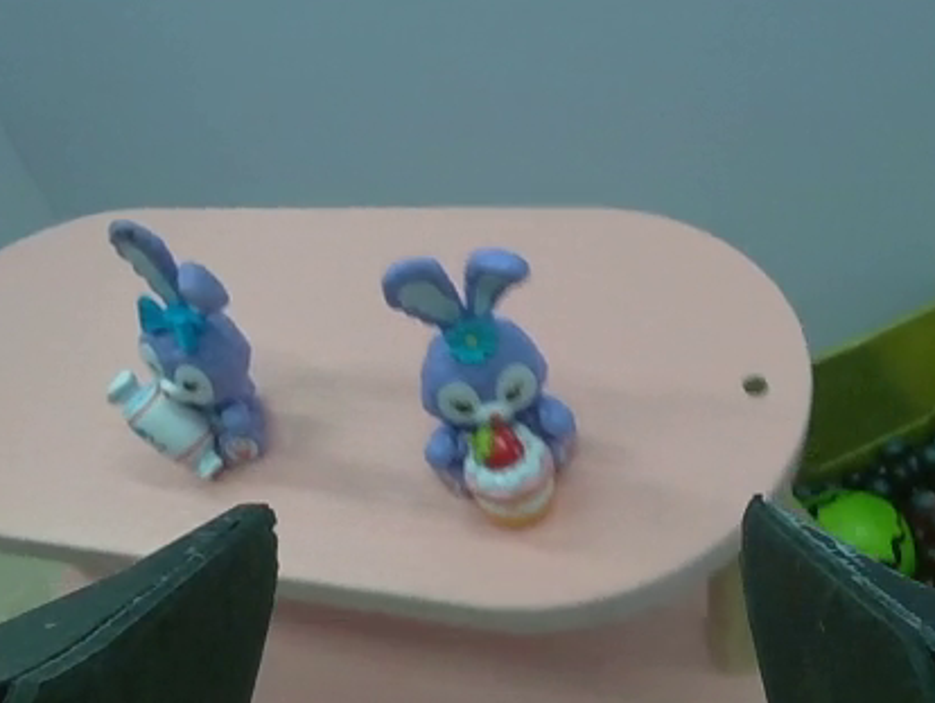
The straight-line distance between the gripper tips and the bunny at 195,349 is 16 cm.
